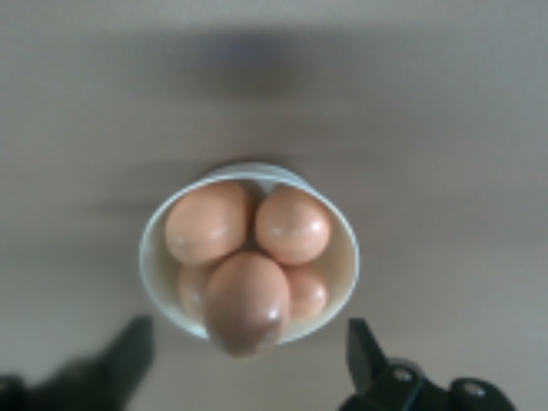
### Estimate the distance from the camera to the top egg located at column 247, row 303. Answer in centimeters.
15.3 cm

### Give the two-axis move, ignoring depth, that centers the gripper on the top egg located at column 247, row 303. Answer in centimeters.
Left 0.3 cm and up 1.6 cm

